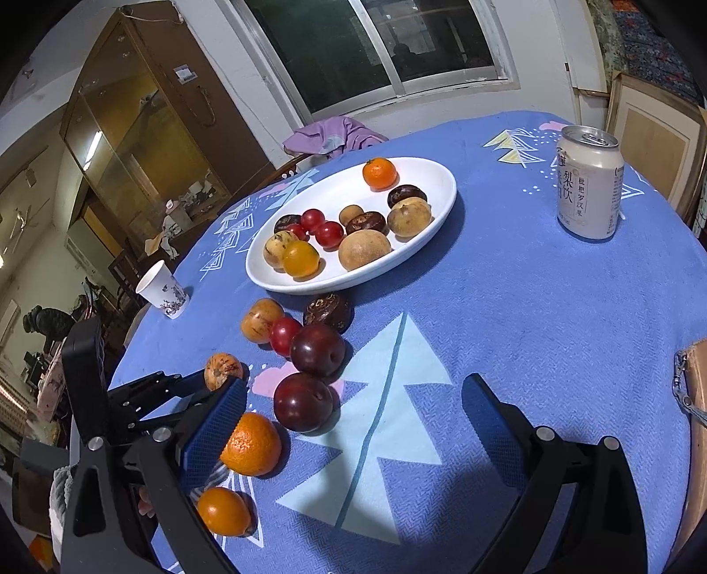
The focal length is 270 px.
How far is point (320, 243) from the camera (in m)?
0.29
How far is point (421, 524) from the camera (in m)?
0.11
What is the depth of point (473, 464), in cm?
12.0
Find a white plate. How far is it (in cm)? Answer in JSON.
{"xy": [344, 188], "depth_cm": 38.0}
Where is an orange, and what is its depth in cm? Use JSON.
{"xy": [254, 447], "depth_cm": 14.7}
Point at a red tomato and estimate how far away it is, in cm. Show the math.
Position in the image: (286, 327)
Endpoints: (276, 352), (291, 317)
Apparent size = √((291 - 276)² + (352 - 317)²) = 38 px
True size ≈ 3.1 cm
Distance = focal length × true size / apparent size = 270 × 3.1 / 38 = 22.0 cm
